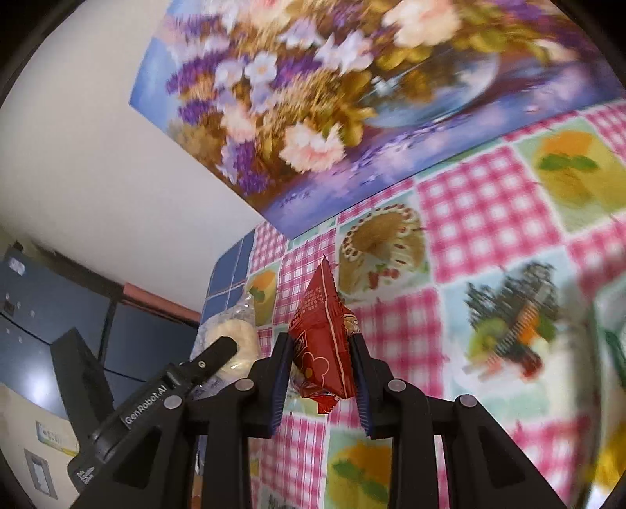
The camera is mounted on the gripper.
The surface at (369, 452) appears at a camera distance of seventeen centimetres.
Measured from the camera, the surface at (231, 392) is seven centimetres away.
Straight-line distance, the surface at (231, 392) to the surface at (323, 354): five centimetres.
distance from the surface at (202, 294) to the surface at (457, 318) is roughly one hundred sixteen centimetres
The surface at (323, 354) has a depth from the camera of eleven centimetres.
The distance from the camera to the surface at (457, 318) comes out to sixteen centimetres.
